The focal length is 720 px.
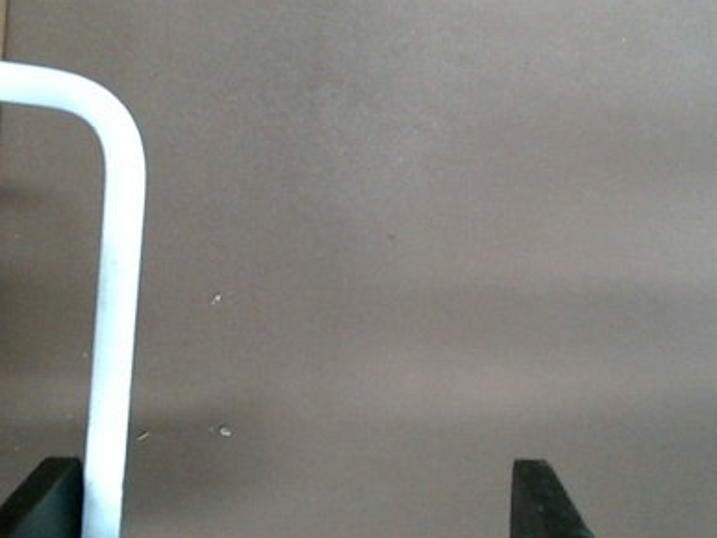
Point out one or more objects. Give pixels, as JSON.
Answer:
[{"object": "handle bar", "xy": [115, 323]}]

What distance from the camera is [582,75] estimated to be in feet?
1.038

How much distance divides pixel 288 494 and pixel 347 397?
4.7cm

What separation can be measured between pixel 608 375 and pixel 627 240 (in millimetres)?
63

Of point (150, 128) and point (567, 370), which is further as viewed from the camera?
point (567, 370)

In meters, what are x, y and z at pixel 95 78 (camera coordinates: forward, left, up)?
(0.272, 0.101, 0.073)

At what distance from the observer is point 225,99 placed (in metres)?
0.283

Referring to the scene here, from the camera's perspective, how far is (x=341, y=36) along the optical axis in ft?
0.955

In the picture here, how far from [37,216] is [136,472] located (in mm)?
108

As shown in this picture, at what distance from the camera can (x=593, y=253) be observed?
0.325m

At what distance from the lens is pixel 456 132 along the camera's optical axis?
306 mm

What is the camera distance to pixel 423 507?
318 mm

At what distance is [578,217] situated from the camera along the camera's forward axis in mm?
322

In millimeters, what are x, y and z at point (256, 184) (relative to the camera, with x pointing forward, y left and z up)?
(289, 41, 34)

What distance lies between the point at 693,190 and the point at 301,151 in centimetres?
18.5

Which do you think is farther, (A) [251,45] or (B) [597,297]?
(B) [597,297]

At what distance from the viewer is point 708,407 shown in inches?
13.63

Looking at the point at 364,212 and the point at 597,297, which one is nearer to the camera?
the point at 364,212
